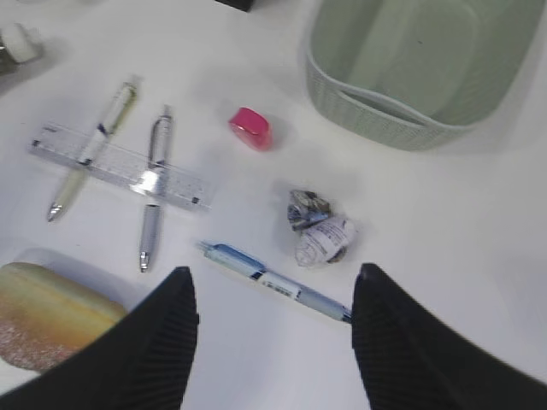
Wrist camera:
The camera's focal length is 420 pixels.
distance camera the empty woven-look basket seen at (385, 111)
(Unit: centimeters) Leave out the unit. -> 31
For this image, determine the depth of the blue-grey pen seen at (273, 282). (Unit: centimeters) Leave out the unit. -> 34
distance from the blue-grey pen seen at (273, 282) to the empty woven-look basket seen at (385, 111) in centimeters? Leave out the unit. -> 16
What depth would a depth sensor at the camera report for the pink sharpener seen at (249, 128) in centimeters? Leave out the unit. -> 35
Compare the depth of the spot at (300, 50) and the spot at (396, 120); which is closer to the camera? -> spot at (396, 120)
